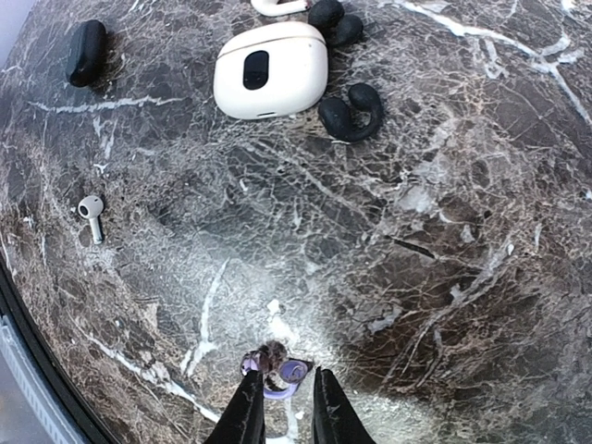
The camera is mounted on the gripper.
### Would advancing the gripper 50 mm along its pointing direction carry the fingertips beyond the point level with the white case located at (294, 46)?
no

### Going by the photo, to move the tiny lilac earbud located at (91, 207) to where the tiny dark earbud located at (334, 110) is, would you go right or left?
right

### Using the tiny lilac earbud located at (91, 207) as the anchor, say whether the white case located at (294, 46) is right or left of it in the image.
right

